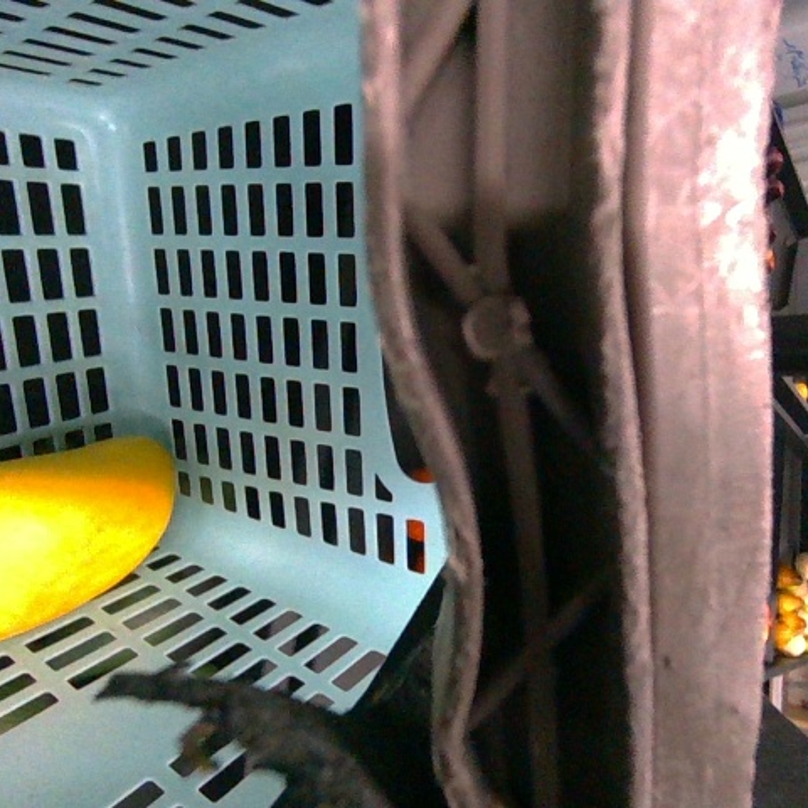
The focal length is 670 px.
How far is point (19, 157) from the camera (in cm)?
26.3
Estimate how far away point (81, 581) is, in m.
0.272
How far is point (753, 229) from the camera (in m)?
0.072
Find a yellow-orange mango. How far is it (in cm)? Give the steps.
Position in the image: (44, 539)
Edges: (37, 456), (70, 611)
Size in the image = √((70 − 37)² + (611 − 456)²) = 158 px
True size ≈ 6.4 cm
Distance = focal length × true size ÷ size in the image = 670 × 6.4 ÷ 158 = 27.1 cm
